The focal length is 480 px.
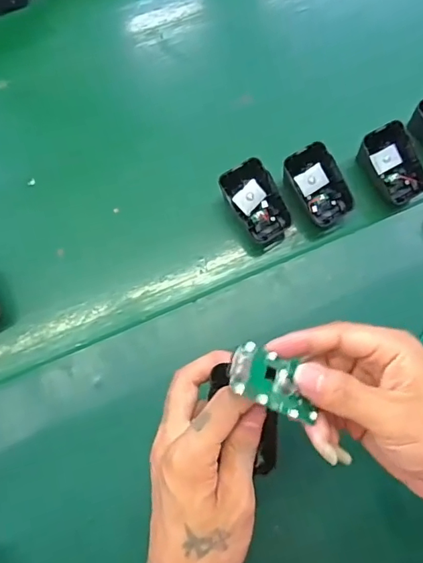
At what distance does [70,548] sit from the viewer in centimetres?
38.3

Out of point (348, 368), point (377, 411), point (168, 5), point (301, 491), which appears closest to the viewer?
point (377, 411)

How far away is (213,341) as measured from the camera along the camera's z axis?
407mm

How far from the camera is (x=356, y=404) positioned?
268 millimetres

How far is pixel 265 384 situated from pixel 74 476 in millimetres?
205

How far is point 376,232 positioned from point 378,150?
7.3 cm

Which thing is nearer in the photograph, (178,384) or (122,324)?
(178,384)

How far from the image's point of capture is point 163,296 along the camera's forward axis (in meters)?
0.43

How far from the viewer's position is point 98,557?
0.38m

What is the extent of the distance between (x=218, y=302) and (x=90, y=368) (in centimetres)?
11.9

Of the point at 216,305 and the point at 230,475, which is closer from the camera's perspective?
the point at 230,475

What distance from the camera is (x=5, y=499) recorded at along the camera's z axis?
1.260 ft

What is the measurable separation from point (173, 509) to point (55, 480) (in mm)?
162

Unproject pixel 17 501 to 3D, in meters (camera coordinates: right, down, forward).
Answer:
(-0.149, 0.170, 0.385)

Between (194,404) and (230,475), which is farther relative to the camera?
(194,404)

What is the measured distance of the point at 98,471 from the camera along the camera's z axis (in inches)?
15.68

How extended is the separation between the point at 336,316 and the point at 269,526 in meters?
0.18

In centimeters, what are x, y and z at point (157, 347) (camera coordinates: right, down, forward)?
(-4.5, 5.5, 40.7)

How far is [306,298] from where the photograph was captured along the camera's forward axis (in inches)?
16.41

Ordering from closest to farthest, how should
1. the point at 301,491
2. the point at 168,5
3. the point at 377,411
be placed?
the point at 377,411 → the point at 301,491 → the point at 168,5

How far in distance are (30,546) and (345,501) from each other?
9.73 inches

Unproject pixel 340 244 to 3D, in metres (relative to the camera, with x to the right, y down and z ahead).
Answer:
(0.116, -0.034, 0.429)

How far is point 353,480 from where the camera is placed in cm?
39.7
